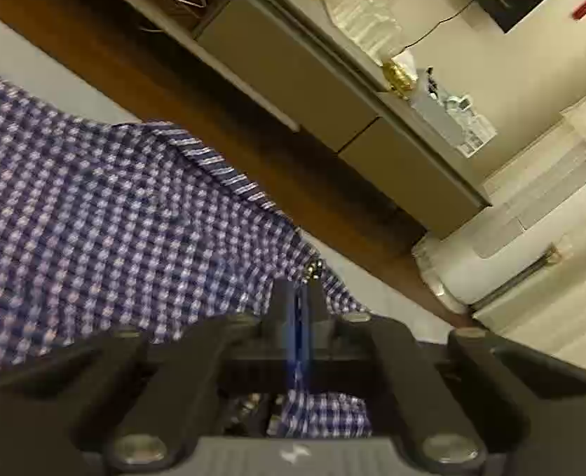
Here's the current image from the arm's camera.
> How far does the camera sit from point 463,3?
About 168.7 centimeters from the camera.
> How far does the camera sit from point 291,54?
About 142.5 centimeters from the camera.
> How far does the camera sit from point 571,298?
About 183.8 centimeters from the camera.
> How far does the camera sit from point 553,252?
About 190.5 centimeters from the camera.
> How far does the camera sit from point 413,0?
About 168.3 centimeters from the camera.
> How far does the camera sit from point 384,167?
About 171.7 centimeters from the camera.
